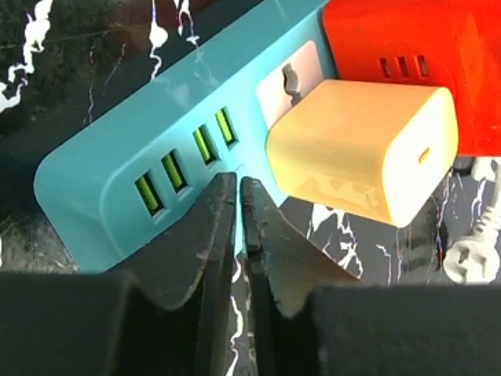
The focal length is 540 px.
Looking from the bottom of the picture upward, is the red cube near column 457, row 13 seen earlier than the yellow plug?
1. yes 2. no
2
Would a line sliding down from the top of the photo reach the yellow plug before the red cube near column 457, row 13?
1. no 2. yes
1
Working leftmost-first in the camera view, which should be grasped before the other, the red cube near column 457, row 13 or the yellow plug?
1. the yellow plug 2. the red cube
1
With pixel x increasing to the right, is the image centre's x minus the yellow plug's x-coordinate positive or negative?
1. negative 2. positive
1
